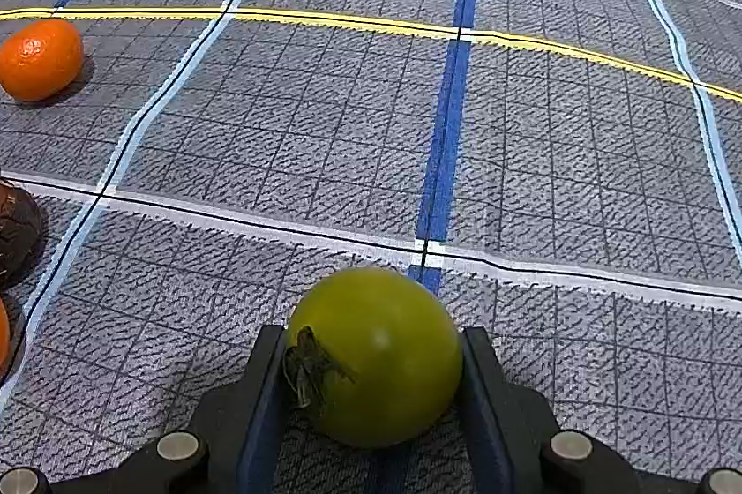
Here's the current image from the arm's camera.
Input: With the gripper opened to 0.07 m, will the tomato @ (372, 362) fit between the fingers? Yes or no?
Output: Yes
